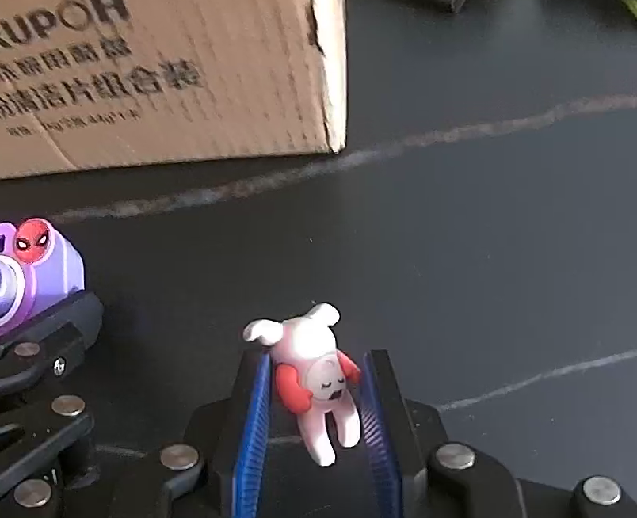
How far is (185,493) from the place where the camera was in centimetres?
7.0

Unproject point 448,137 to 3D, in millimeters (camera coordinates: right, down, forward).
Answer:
(57, -53, 202)

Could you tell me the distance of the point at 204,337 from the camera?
170 mm

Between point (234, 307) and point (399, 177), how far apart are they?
0.08m

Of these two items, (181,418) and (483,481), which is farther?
(181,418)

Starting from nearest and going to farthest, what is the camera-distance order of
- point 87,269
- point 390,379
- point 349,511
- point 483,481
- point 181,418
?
point 483,481 < point 390,379 < point 349,511 < point 181,418 < point 87,269

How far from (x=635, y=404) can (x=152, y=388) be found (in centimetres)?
16.9

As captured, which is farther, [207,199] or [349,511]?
[207,199]

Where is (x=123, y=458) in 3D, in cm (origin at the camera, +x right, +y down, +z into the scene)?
(-6.7, 7.0, 14.9)

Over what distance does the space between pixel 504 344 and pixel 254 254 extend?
97 millimetres

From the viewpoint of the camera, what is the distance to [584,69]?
0.711 ft

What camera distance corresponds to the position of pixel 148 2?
0.13 m

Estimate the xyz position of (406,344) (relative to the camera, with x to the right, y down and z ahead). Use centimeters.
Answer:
(2.9, 2.9, 16.0)

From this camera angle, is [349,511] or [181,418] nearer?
[349,511]

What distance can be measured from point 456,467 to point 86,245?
181 millimetres

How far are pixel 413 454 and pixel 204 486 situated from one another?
0.04 meters

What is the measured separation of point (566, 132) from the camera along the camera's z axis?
19.7 centimetres

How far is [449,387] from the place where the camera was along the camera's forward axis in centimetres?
15.1

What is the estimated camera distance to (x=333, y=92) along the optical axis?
17.5cm

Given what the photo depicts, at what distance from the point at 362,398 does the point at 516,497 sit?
0.157 ft

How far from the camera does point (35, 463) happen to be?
0.223 feet

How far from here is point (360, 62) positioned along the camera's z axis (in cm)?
23.4

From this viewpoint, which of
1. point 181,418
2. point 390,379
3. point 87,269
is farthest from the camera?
point 87,269
